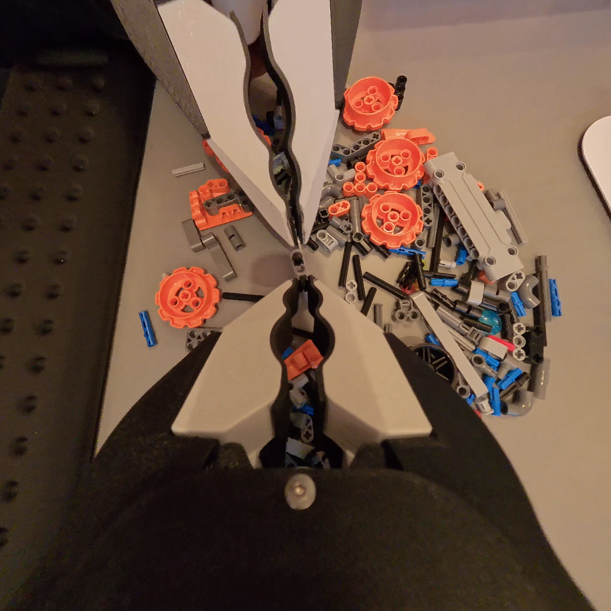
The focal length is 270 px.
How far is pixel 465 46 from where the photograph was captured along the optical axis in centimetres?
21.6

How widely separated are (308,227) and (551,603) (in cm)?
14.4

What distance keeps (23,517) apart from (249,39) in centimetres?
26.3

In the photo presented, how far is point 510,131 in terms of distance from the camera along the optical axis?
20.0 centimetres

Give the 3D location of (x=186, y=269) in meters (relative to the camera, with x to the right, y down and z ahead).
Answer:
(-0.079, -0.024, 0.175)

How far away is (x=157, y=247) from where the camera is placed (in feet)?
0.61

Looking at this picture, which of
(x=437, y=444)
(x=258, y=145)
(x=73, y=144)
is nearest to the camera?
(x=437, y=444)

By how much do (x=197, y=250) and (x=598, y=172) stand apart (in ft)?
0.93

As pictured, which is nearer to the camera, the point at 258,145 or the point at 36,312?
the point at 258,145

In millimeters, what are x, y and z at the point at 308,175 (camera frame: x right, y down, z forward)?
(1, -63, 130)

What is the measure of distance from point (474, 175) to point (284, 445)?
0.22m

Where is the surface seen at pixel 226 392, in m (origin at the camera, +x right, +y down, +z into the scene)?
(-0.022, 0.024, 0.072)

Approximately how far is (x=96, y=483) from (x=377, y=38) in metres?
0.32

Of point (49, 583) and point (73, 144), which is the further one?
point (73, 144)

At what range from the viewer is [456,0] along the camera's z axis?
225 mm

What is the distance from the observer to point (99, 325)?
6.51 inches

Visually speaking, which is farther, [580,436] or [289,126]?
[580,436]

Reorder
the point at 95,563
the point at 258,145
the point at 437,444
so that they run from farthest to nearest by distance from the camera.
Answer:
the point at 258,145 > the point at 437,444 > the point at 95,563

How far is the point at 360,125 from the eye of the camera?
193mm

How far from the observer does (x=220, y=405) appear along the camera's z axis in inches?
2.69

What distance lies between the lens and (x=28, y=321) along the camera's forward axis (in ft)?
0.51

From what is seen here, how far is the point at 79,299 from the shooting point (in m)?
0.16

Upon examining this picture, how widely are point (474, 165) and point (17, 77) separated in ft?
1.10
